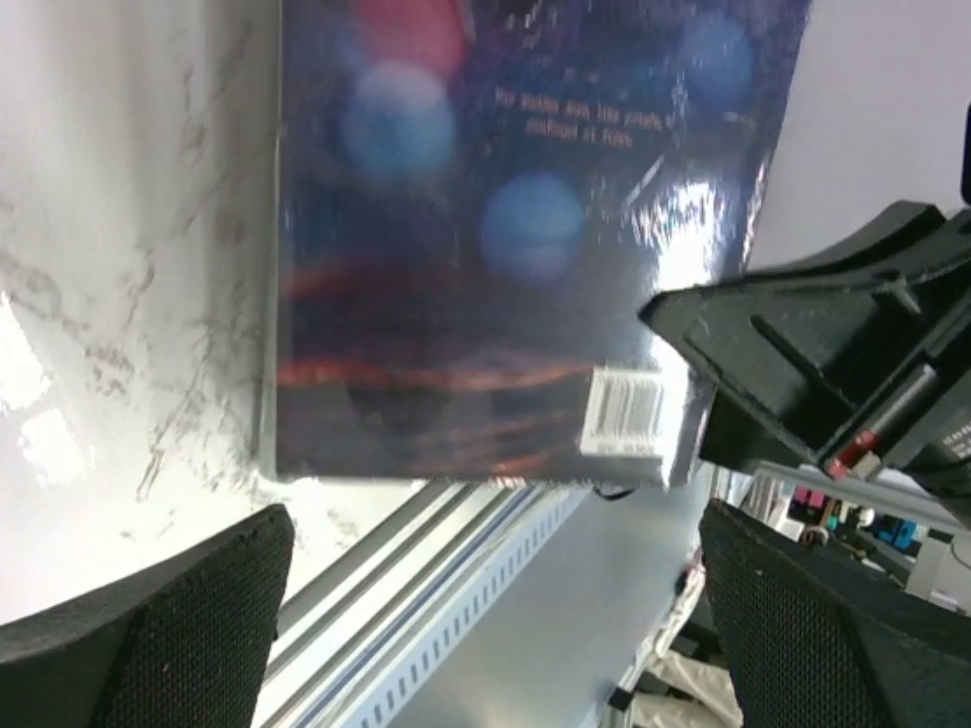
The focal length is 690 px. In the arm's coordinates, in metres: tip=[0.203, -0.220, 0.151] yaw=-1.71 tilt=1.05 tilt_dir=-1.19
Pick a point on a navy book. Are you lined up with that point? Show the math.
Navy book: pixel (506, 170)
Going straight down, the gripper lands at: (132, 381)
Error right in the image ≈ 0.090 m
Error up in the image ≈ 0.061 m
Image right, in the arm's axes = (cos(yaw), sin(yaw)) = (cos(-1.71), sin(-1.71)) = (-0.139, -0.990)
Image up, in the arm's axes = (-sin(yaw), cos(yaw)) = (0.990, -0.139)
Move = error right × image right + error up × image up = 0.090 × (-0.139, -0.990) + 0.061 × (0.990, -0.139) = (0.048, -0.098) m
New position = tip + move = (0.203, -0.220) + (0.048, -0.098) = (0.251, -0.318) m
Length of the move = √(0.048² + (-0.098)²) = 0.109 m
Lined up (within 0.02 m)? 0.109 ≥ 0.02, so no
